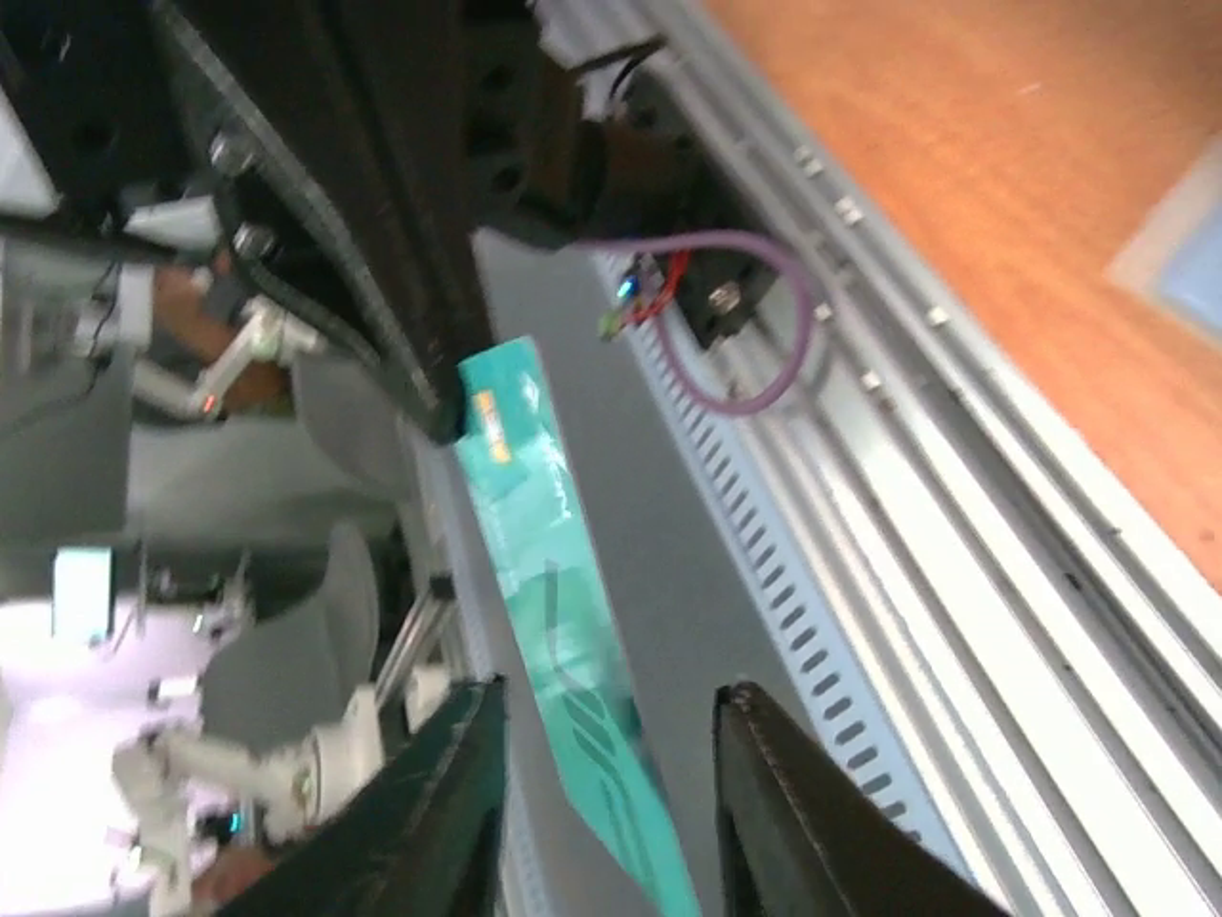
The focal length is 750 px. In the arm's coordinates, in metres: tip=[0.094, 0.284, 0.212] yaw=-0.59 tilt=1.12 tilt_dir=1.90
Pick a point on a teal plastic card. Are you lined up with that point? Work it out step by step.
Teal plastic card: pixel (510, 449)
Where the gripper would land, going straight down: right of the image
Gap right in the image: about -0.021 m
Gap up in the image: about 0.037 m
Image right, in the arm's axes = (cos(yaw), sin(yaw)) = (cos(-0.59), sin(-0.59)) = (0.831, -0.556)
Image up, in the arm's axes = (-sin(yaw), cos(yaw)) = (0.556, 0.831)
Move = gap right * image right + gap up * image up = -0.021 * (0.831, -0.556) + 0.037 * (0.556, 0.831) = (0.003, 0.042) m
Goal = tip + move = (0.094, 0.284) + (0.003, 0.042) = (0.097, 0.326) m
Length of the move = sqrt(0.003^2 + 0.042^2) = 0.042 m
Lined up (within 0.02 m)? 0.042 >= 0.02, so no
